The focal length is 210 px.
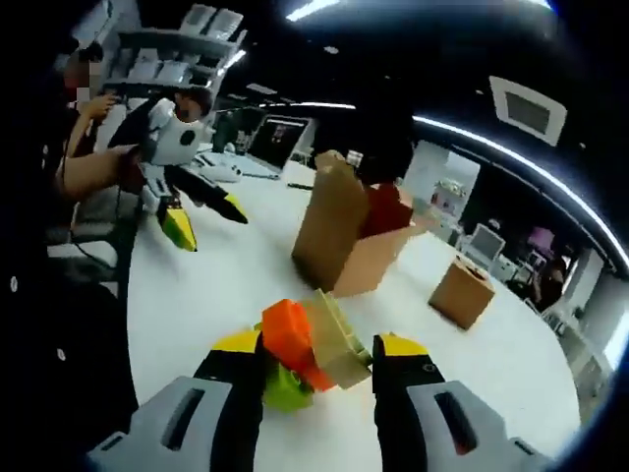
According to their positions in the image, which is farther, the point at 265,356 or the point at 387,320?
the point at 387,320

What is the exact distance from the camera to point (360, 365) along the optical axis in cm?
8.6

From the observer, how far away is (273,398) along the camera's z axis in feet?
0.267

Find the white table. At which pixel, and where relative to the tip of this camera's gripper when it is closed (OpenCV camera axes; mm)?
(225, 295), offset (-102, 2, 54)

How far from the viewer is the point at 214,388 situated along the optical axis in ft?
0.162

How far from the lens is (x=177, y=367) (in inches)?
3.84

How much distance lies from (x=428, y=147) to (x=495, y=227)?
353.5cm

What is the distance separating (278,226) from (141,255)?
9.55 inches

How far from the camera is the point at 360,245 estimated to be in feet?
0.686

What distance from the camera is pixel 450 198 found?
3392mm

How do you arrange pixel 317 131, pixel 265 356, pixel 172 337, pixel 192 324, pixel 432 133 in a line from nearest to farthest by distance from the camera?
pixel 265 356
pixel 172 337
pixel 192 324
pixel 432 133
pixel 317 131

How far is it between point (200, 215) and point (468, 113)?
3.811 meters

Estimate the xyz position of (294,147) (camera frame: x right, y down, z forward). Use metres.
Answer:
(-0.093, -0.338, 0.724)

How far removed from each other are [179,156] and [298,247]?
0.205 m

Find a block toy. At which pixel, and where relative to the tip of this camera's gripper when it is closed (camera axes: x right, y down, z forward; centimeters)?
(310, 363), offset (-1.6, 0.9, -3.5)

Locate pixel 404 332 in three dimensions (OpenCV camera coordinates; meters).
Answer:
(0.105, 0.118, 0.222)

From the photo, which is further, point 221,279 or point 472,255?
point 472,255

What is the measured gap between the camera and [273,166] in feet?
2.536

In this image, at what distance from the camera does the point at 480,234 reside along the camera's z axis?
195.4 cm
